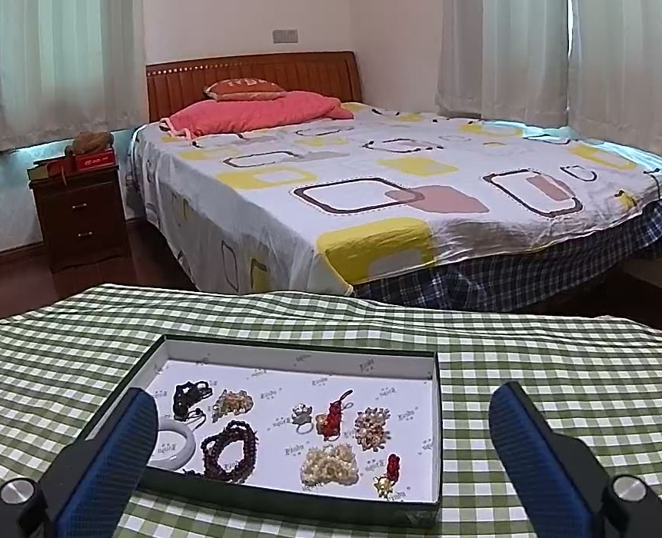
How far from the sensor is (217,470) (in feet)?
1.270

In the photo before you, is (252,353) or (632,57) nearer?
(252,353)

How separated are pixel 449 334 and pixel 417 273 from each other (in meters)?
0.242

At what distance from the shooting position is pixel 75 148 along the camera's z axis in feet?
6.695

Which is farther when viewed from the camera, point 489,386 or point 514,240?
point 514,240

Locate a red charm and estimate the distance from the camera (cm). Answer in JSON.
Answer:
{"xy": [332, 417], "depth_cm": 45.2}

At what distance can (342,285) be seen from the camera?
73.6 centimetres

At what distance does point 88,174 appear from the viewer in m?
2.020

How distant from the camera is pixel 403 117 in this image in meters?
2.366

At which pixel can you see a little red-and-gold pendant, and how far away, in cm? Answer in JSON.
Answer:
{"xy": [389, 476], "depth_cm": 37.8}

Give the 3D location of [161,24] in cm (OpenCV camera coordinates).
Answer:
(-94.7, -138.5, 228.4)

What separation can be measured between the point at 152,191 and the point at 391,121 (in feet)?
3.781

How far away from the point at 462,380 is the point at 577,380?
142mm

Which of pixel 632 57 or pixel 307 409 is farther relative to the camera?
pixel 632 57

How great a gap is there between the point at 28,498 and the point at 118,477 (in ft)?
0.077

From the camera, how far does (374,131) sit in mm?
1859

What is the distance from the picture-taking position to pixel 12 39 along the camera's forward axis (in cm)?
178.8

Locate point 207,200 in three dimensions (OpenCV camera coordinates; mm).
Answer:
(-319, -177, 1191)

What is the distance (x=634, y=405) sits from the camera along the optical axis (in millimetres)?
431
